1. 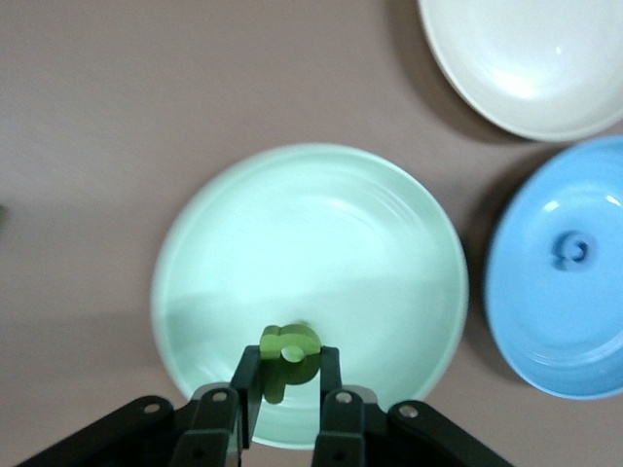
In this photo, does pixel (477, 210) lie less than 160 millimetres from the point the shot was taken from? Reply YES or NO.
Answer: NO
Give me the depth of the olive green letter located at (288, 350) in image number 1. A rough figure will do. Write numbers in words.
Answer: One hundred forty-nine millimetres
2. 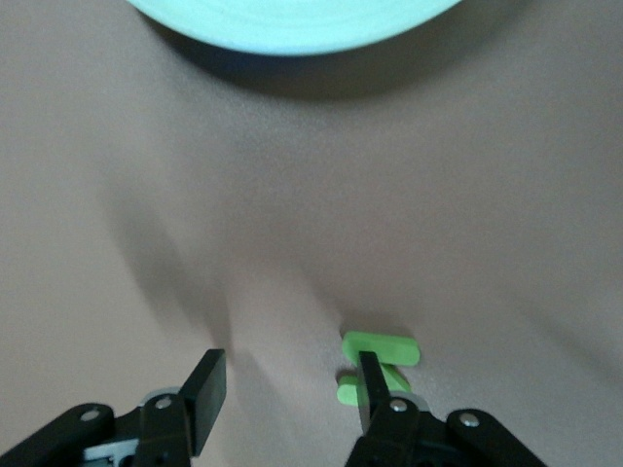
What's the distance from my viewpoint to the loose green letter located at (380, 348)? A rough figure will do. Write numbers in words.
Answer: One hundred fifty-two millimetres
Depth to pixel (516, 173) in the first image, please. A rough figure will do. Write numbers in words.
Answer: Two hundred eighty-two millimetres
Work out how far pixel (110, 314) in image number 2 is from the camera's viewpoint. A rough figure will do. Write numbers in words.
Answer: One hundred seventy-two millimetres
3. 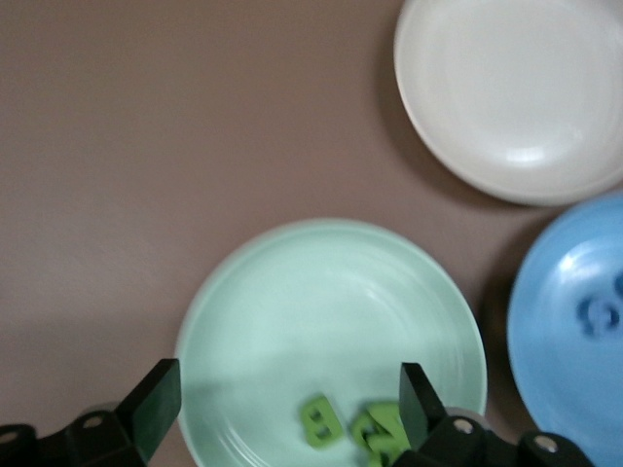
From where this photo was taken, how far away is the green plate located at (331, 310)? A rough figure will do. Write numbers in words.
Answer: Two hundred forty-eight millimetres
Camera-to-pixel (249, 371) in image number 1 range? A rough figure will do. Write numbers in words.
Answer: One hundred thirty-seven millimetres
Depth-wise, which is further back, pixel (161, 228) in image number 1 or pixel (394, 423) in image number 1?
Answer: Pixel (161, 228) in image number 1
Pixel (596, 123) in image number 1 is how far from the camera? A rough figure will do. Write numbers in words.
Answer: Two hundred sixty-five millimetres
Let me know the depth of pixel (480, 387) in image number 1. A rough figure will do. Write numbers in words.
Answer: Three hundred three millimetres
